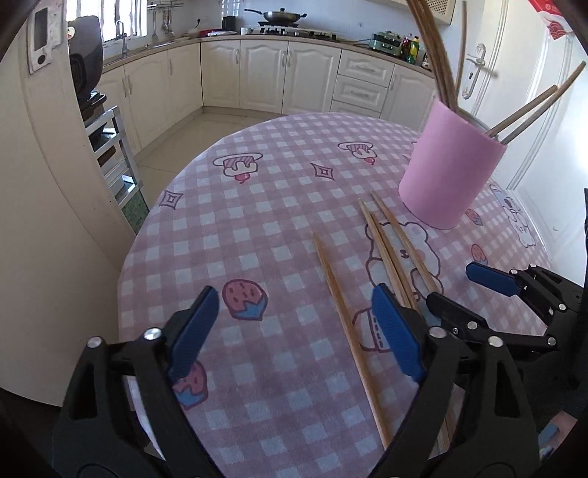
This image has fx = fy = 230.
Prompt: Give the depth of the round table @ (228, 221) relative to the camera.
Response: 175 mm

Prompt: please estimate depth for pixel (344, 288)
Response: 148 mm

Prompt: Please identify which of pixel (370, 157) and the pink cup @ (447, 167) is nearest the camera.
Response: the pink cup @ (447, 167)

